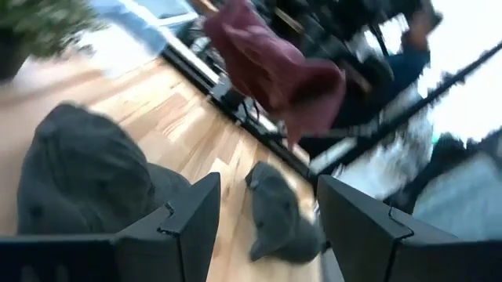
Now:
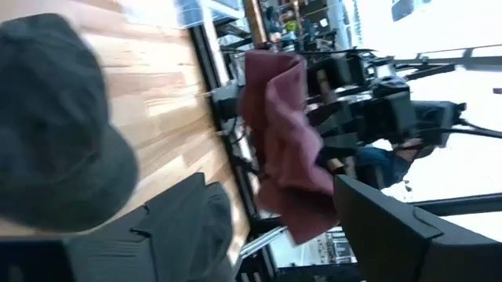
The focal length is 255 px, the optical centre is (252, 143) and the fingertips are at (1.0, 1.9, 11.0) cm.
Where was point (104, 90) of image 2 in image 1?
[128, 138]
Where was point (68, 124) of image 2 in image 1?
[119, 174]
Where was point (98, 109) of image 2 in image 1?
[132, 152]
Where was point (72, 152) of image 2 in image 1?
[134, 194]
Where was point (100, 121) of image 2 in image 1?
[140, 160]
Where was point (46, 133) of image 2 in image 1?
[109, 189]
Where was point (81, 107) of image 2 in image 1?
[120, 157]
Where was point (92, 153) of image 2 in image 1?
[149, 187]
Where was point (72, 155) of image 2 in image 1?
[136, 196]
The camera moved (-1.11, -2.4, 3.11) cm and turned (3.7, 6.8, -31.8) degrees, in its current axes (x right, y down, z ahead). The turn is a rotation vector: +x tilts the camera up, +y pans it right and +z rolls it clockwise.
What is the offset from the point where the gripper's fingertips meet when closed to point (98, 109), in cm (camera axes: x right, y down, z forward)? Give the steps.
In image 1: (132, 152)
Lens distortion: small
Corrected for the turn = (132, 152) rotated by (-3.7, -6.8, 31.8) degrees = (105, 92)
Shift in y = 92 - 109 = -17 px
Pixels from centre = 92 - 143 = -51 px
Depth = (focal length * move down - pixels from centre * move ahead) / shift = (255 * (-2.4) - (-51) * 3.11) / (-17) = (-612 - (-158.61)) / (-17) = -453.39 / (-17) = 26.7 cm
Right of the camera ~ -16.4 cm
Down from the camera ~ -3.6 cm
From the fingertips = (right, down, depth) - fingertips = (-16.4, -3.6, 26.7) - (1.0, 1.9, 11.0) = (-17.4, -5.5, 15.7) cm
If I closed now, would that point be between the fingertips? no
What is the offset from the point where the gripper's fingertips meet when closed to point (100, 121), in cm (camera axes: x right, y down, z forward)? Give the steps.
In image 1: (140, 160)
Lens distortion: small
Corrected for the turn = (140, 160) rotated by (-3.7, -6.8, 31.8) degrees = (107, 103)
Shift in y = 103 - 121 = -18 px
Pixels from centre = 103 - 143 = -40 px
Depth = (focal length * move down - pixels from centre * move ahead) / shift = (255 * (-2.4) - (-40) * 3.11) / (-18) = (-612 - (-124.4)) / (-18) = -487.6 / (-18) = 27.1 cm
Right of the camera ~ -16.3 cm
Down from the camera ~ -2.3 cm
From the fingertips = (right, down, depth) - fingertips = (-16.3, -2.3, 27.1) - (1.0, 1.9, 11.0) = (-17.3, -4.2, 16.1) cm
If I closed now, would that point be between the fingertips? no
